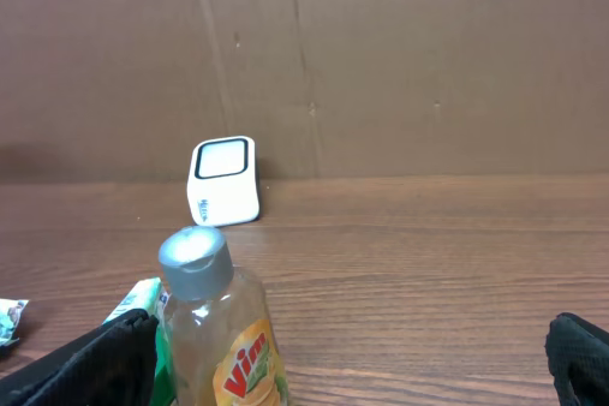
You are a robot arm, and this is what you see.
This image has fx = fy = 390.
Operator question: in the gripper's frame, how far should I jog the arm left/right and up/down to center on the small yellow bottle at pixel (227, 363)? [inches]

2.7 inches left; 3.6 inches down

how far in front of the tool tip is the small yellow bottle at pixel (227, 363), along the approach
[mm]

69 millimetres

